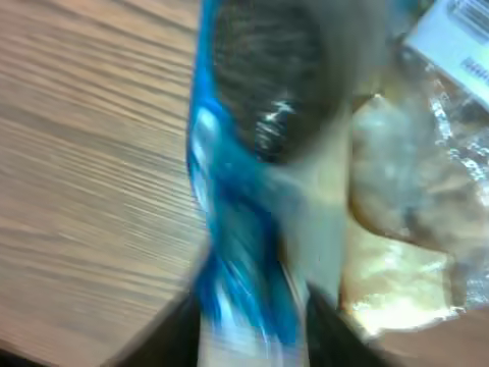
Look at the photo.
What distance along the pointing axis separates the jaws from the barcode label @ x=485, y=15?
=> 2 cm
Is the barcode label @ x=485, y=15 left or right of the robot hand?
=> right
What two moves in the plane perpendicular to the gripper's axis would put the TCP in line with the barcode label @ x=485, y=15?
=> right 6 cm; up 7 cm
